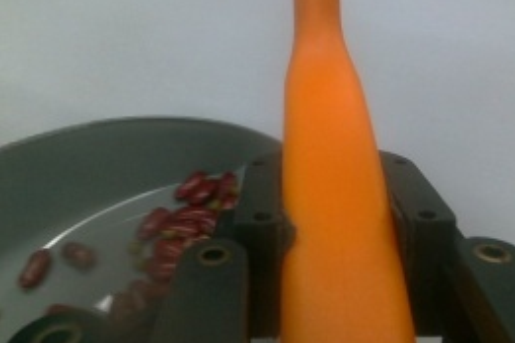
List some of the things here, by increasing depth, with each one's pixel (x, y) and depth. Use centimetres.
- red kidney bean: [38, 265], 16.0 cm
- red kidney bean: [81, 257], 16.4 cm
- red kidney bean: [204, 192], 18.2 cm

